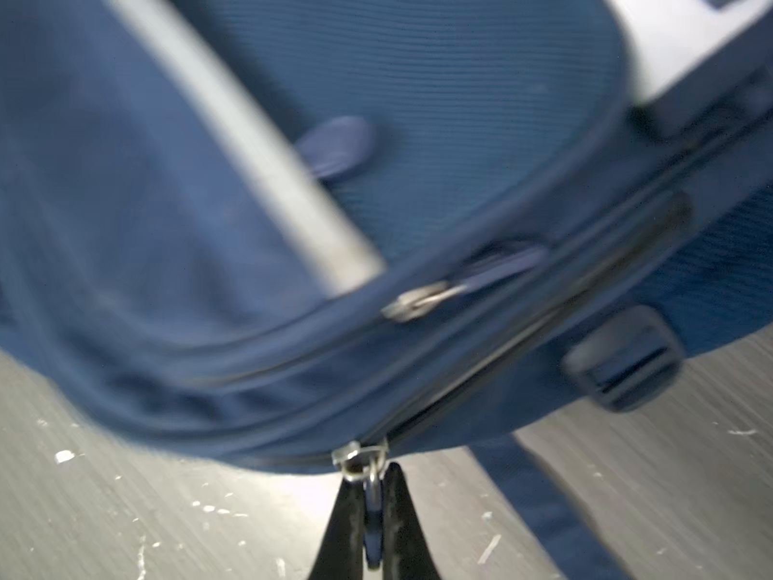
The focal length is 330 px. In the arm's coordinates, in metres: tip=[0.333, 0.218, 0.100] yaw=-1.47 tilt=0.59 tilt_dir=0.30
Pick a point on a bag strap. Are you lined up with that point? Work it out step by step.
Bag strap: pixel (582, 558)
Where the gripper would land: (374, 476)
Error right in the picture ≈ 0.093 m
Error up in the picture ≈ -0.068 m
Picture right, in the arm's axes = (cos(yaw), sin(yaw)) = (cos(-1.47), sin(-1.47)) = (0.101, -0.995)
Picture up, in the arm's axes = (-sin(yaw), cos(yaw)) = (0.995, 0.101)
Move = error right × picture right + error up × picture up = 0.093 × (0.101, -0.995) + (-0.068) × (0.995, 0.101) = (-0.058, -0.099) m
Goal = tip + move = (0.333, 0.218) + (-0.058, -0.099) = (0.275, 0.119) m
Length of the move = √((-0.058)² + (-0.099)²) = 0.115 m
Lined up (within 0.02 m)? 0.115 ≥ 0.02, so no
